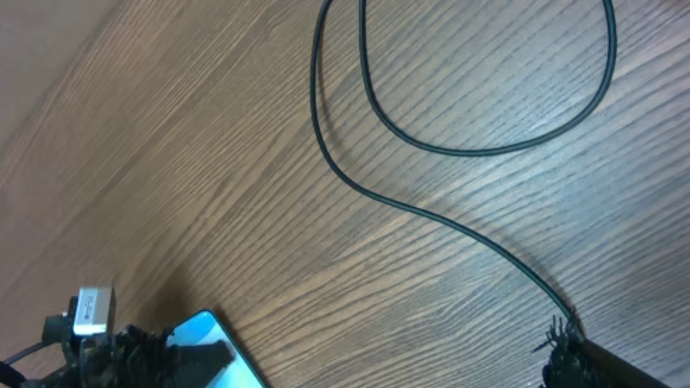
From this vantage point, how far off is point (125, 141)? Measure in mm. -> 499 millimeters
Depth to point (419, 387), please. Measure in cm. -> 33 centimeters
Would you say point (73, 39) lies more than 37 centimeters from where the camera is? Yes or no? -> Yes
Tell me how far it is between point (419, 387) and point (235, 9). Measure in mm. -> 366 millimeters
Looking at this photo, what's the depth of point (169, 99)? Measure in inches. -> 18 inches
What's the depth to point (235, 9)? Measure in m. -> 0.43 meters
